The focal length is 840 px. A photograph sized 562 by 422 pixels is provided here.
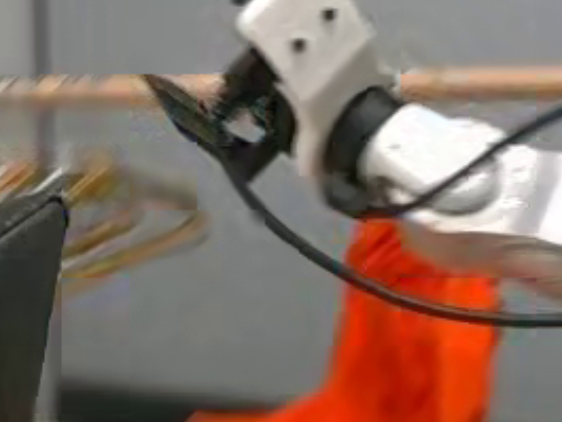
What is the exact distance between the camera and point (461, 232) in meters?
0.383

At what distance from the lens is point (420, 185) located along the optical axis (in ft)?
1.271

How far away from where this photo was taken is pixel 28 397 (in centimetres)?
8.7

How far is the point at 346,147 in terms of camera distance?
40.7 centimetres

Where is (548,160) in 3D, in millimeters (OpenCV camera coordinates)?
(123, -24, 386)

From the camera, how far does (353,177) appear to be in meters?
0.413

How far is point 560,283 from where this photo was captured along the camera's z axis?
15.13 inches

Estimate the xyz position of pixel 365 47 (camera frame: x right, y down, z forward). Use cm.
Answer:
(4.1, -7.9, 40.0)

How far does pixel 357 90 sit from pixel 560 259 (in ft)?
0.403

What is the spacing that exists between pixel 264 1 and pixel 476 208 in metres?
0.134

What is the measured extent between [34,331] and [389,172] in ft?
1.043

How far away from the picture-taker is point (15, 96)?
795mm

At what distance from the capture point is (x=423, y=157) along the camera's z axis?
0.389 m

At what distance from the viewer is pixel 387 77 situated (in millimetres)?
419

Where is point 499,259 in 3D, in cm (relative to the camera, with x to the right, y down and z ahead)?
(10.1, 2.2, 39.2)
